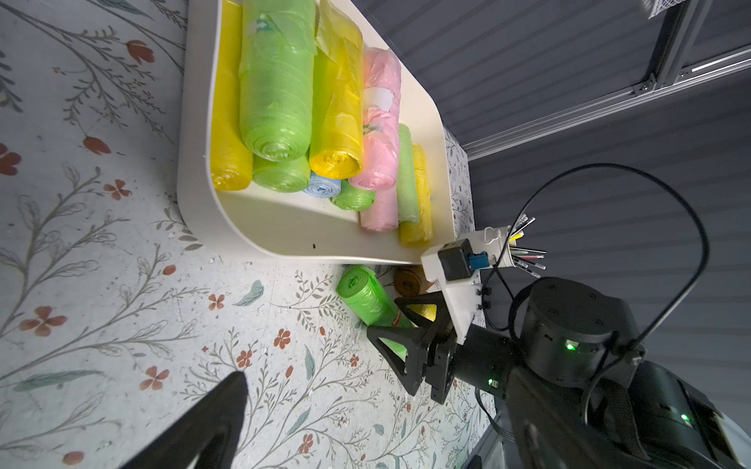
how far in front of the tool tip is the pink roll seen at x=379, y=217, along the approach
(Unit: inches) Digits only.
9.5
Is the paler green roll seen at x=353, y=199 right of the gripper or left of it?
left
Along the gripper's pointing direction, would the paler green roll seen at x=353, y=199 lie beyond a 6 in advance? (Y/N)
Y.
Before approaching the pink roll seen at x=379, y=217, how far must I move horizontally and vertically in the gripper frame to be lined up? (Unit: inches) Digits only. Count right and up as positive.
+0.2, -1.7
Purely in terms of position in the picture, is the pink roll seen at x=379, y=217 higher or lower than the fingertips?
Higher.
